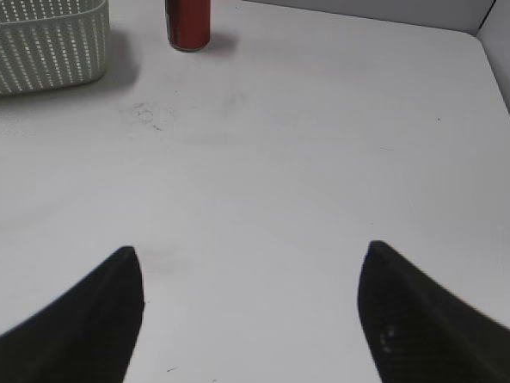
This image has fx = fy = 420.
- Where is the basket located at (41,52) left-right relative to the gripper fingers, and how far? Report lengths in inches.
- I'd say 8.1 inches left.
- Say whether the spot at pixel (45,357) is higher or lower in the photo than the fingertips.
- The spot at pixel (45,357) is lower in the photo.
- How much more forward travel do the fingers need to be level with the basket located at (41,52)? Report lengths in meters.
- That'd be 0.349 meters.
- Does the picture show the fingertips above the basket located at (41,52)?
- No.
